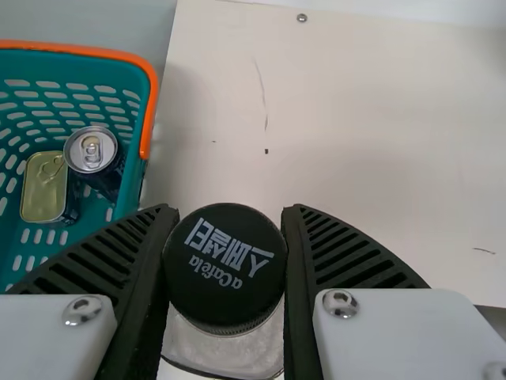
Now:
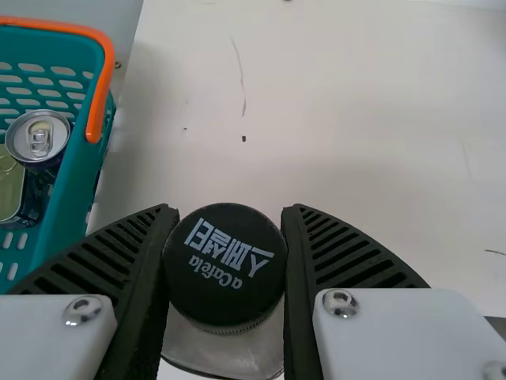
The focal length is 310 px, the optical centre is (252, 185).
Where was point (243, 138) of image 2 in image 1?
[266, 150]
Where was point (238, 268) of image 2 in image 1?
moved
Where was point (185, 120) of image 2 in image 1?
[214, 134]
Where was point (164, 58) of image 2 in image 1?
[194, 77]
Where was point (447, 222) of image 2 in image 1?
[442, 225]
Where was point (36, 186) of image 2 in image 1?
[75, 188]
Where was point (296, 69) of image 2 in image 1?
[311, 87]
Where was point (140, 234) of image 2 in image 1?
on the gripper
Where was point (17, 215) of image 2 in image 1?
[62, 215]
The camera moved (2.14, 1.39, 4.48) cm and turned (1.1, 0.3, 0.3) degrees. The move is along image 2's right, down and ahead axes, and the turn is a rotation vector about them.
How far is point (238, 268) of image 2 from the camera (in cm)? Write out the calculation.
Match in image 1: it moved, so can't triangulate
Estimated depth ≈ 9.1 cm
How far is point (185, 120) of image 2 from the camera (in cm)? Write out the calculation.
Match in image 1: (214, 134)
Lens distortion: small
With the camera's turn undone = (214, 134) rotated by (-1.1, -0.3, -0.3) degrees = (212, 140)
Shift in x = 212 - 185 = 27 px
Pixels from centre = 212 - 252 = -40 px
Depth = (focal length * move right - pixels from centre * move ahead) / shift = (310 * 2.14 - (-40) * 4.48) / 27 = (663.4 - (-179.2)) / 27 = 842.6 / 27 = 31.2 cm
